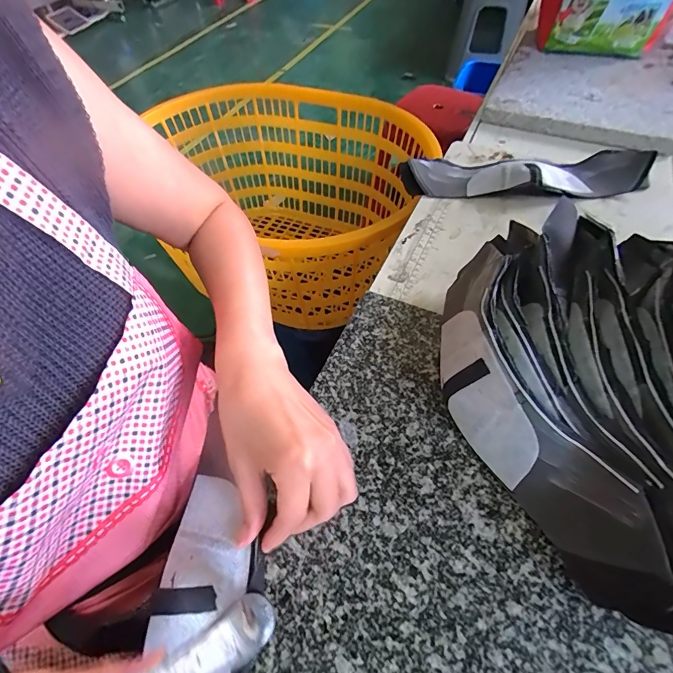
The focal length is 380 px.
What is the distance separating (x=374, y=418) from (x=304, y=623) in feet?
0.50

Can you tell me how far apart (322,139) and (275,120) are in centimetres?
11.9

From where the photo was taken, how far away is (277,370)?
281 millimetres

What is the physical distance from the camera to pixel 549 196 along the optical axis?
49.5 centimetres

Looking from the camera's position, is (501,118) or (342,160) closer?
(501,118)

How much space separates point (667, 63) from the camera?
0.78 meters

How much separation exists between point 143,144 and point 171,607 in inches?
12.86

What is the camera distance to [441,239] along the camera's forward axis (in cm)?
47.2

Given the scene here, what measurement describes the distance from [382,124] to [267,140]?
11.57 inches

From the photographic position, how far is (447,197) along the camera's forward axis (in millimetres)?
514

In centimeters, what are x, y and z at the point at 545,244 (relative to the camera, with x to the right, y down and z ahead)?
(18.3, -8.1, 33.3)

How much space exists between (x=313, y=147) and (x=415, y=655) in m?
0.94

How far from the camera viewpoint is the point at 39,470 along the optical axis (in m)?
0.18

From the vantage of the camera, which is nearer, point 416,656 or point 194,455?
point 416,656

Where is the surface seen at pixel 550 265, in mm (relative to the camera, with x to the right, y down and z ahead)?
(182, -61, 325)

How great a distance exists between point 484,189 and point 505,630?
476 mm

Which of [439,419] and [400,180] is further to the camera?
[400,180]

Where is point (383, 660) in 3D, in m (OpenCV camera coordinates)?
(0.030, 0.204, 0.235)

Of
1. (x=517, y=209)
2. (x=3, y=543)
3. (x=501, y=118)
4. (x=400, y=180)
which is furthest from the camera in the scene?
(x=400, y=180)

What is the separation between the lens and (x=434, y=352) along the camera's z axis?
35.8 centimetres

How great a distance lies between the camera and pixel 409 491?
0.951 feet

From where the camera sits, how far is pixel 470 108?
1.20 m

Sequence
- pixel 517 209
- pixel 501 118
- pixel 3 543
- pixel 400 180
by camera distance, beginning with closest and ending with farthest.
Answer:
pixel 3 543
pixel 517 209
pixel 501 118
pixel 400 180
